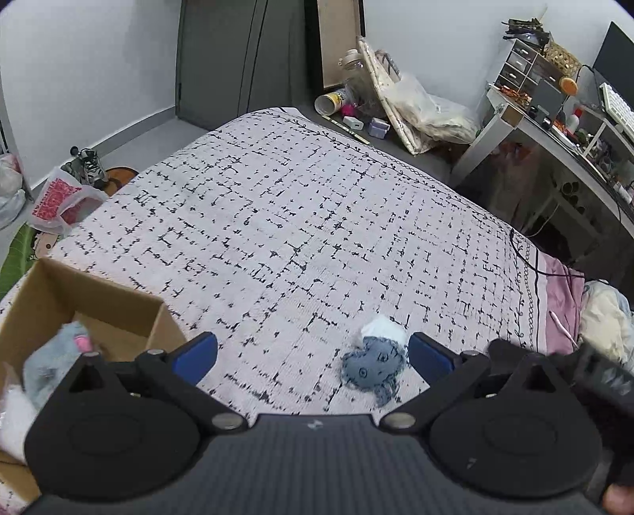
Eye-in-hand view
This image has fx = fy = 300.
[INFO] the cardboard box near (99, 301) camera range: 21.1cm
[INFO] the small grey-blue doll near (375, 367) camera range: 25.5cm
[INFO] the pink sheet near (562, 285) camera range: 44.7cm
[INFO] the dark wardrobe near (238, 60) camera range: 101.0cm
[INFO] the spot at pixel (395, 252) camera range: 39.1cm
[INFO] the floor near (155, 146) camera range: 115.4cm
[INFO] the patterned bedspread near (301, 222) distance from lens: 39.5cm
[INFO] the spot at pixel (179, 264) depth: 31.6cm
